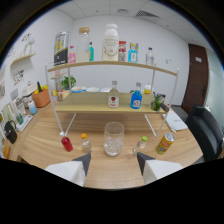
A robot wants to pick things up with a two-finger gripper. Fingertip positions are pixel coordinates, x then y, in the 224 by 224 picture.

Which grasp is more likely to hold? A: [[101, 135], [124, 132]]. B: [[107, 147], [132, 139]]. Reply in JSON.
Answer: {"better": "A", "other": "slips"}

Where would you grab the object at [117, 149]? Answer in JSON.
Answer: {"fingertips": [[101, 134], [126, 135]]}

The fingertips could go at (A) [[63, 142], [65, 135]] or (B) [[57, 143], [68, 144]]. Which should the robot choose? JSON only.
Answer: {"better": "A", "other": "misses"}

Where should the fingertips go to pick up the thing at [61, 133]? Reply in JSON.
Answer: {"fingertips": [[62, 142], [65, 135]]}

